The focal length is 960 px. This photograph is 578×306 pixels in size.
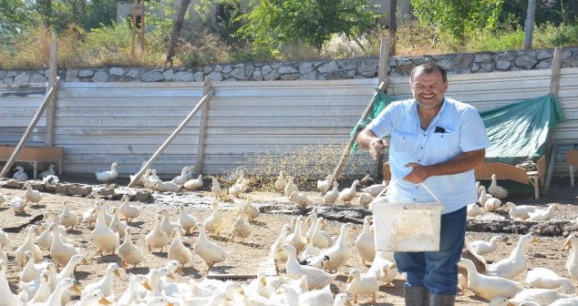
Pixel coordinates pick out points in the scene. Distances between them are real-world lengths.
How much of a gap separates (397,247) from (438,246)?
0.78 ft

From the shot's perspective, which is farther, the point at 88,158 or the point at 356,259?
the point at 88,158

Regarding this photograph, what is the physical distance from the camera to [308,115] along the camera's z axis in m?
16.2

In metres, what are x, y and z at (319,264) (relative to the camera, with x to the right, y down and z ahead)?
(0.24, 0.89, 7.66)

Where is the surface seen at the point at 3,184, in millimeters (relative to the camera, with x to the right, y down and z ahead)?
(-4291, 472, 14367)

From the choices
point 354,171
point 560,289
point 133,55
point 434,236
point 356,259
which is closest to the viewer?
point 434,236

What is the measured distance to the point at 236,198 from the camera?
13.9 m

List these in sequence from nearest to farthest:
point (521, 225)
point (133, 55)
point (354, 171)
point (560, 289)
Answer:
point (560, 289)
point (521, 225)
point (354, 171)
point (133, 55)

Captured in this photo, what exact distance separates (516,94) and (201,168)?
17.9 ft

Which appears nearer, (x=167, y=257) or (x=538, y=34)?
(x=167, y=257)

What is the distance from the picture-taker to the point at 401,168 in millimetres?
5012

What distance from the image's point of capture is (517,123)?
45.0 feet

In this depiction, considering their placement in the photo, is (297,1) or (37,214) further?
(297,1)

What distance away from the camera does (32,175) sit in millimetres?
17219

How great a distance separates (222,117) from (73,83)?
10.3 ft

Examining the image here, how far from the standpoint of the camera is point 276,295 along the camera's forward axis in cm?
617

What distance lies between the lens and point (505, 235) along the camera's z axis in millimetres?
10375

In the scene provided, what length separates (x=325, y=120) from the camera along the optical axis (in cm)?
1598

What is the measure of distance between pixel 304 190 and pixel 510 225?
4812mm

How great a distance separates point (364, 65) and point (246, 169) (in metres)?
2.69

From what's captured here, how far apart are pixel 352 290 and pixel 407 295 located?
63.6 inches

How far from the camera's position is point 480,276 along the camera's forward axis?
675 cm

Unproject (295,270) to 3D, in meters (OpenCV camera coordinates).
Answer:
(0.05, 0.89, 7.28)
